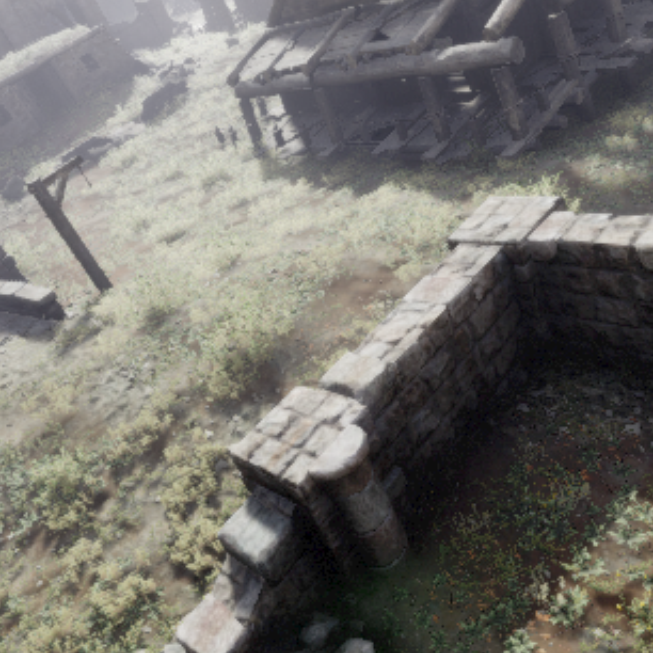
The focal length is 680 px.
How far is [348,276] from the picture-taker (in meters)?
14.0

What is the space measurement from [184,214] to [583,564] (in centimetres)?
1669

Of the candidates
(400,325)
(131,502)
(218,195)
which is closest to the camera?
(400,325)

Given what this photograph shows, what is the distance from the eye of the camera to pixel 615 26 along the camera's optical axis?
702 inches

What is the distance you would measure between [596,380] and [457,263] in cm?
270

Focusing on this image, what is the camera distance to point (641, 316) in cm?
940

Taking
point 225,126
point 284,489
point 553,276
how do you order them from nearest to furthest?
point 284,489 < point 553,276 < point 225,126

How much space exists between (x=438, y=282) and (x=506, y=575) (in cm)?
386

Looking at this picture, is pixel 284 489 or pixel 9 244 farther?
pixel 9 244

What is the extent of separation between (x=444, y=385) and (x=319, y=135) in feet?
50.2

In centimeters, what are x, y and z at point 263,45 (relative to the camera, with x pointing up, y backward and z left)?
(1010, -2378, 229)

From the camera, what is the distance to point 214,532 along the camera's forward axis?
978cm

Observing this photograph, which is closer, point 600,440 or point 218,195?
point 600,440

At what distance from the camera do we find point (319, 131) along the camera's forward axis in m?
23.0

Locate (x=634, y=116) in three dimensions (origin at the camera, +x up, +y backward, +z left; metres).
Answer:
(5.02, -16.17, -7.26)

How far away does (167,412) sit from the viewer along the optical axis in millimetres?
12405

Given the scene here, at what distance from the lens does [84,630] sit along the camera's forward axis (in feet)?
30.3

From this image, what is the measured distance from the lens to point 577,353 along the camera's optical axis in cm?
1067

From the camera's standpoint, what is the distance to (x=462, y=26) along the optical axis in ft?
60.1

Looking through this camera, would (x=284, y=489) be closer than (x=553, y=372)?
Yes

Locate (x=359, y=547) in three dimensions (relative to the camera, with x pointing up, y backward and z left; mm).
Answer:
(-2612, -8372, -375)

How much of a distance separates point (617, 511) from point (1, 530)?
9.19 m

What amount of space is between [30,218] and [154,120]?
7887mm
